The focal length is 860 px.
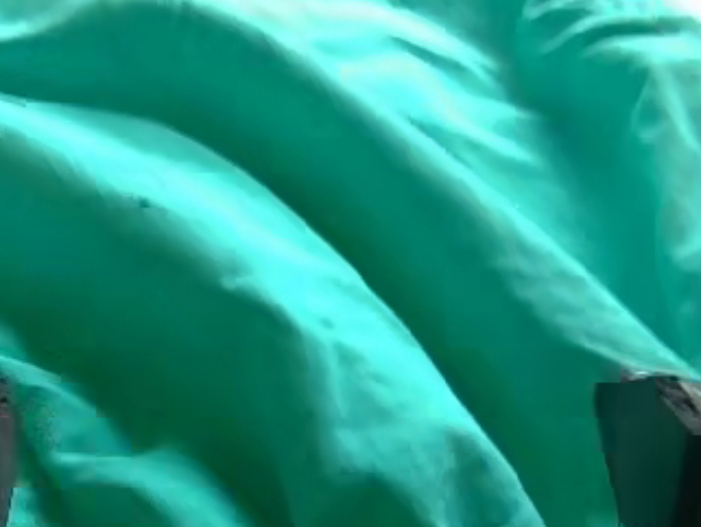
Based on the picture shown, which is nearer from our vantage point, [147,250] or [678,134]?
[147,250]

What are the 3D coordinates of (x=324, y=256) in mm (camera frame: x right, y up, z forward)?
(-5, 1, 154)

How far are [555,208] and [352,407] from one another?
0.339 feet

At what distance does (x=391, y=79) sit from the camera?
0.208 meters

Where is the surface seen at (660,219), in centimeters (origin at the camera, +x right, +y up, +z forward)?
(6.3, 0.9, 18.6)

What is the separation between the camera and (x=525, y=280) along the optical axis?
15.8 cm

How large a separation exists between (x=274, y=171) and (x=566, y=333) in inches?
2.56

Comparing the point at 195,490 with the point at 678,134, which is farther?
the point at 678,134

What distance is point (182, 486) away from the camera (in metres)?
0.115

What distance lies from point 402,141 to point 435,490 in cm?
7.8

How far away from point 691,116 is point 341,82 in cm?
8.3

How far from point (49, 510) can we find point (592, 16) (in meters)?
0.185

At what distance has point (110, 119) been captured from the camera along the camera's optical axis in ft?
0.566

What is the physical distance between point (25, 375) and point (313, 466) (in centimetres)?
4.5

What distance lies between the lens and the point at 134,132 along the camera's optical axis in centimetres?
17.1

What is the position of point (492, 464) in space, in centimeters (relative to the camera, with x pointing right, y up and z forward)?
(2.0, -2.9, 12.5)

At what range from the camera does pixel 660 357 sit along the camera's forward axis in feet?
0.502

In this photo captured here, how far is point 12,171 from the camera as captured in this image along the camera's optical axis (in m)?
0.140

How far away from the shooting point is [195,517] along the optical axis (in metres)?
0.112

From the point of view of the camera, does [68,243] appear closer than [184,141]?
Yes

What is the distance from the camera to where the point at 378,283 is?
164mm
